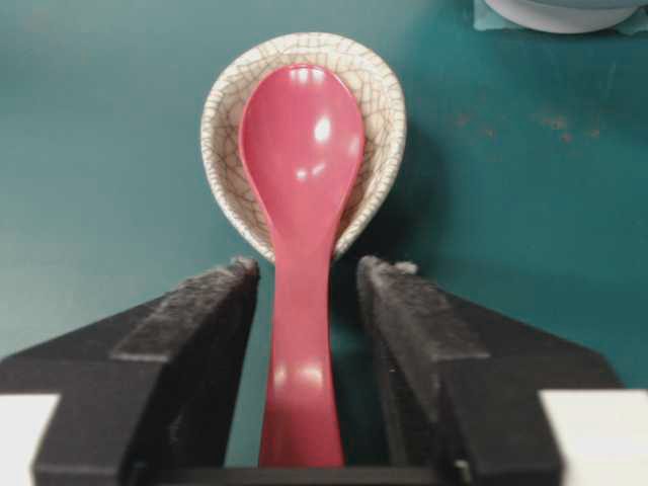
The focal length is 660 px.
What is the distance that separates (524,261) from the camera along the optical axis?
0.646 feet

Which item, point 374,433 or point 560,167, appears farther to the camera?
point 560,167

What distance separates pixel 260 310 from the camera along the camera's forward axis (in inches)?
7.71

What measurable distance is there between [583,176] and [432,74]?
0.07 meters

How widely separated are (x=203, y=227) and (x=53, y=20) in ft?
0.44

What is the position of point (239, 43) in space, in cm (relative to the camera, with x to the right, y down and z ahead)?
(-3.2, -8.3, 26.0)

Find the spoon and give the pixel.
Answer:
[301, 152]

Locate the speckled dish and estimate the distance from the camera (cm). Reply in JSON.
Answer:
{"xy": [389, 110], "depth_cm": 19.3}

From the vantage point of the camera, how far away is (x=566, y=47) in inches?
9.60

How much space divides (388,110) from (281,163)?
35 millimetres

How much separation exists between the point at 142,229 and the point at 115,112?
5.7 cm

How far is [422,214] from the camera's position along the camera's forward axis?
8.24 inches

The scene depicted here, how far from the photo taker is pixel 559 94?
0.23 m

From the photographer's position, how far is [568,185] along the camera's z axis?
8.29 inches

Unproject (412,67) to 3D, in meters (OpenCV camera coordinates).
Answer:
(0.035, -0.069, 0.245)

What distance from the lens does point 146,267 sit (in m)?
0.21

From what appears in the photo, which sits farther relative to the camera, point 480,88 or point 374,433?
point 480,88

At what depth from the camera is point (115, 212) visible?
0.723 ft
